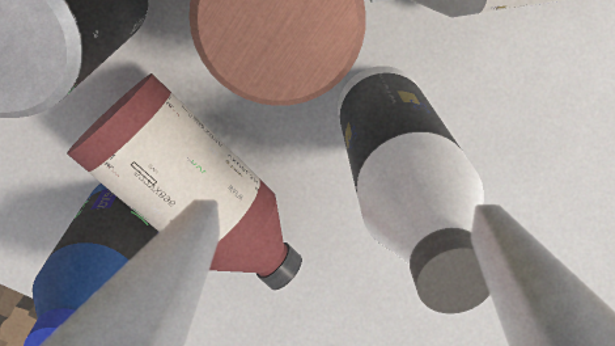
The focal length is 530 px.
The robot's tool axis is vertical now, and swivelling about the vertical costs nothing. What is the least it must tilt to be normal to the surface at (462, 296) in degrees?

About 0 degrees.

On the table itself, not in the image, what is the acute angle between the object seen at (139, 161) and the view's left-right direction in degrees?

About 50 degrees.

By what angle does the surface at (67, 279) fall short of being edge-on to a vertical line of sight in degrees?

About 29 degrees.

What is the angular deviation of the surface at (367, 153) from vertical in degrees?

About 0 degrees.

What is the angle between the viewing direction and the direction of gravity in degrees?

About 28 degrees.

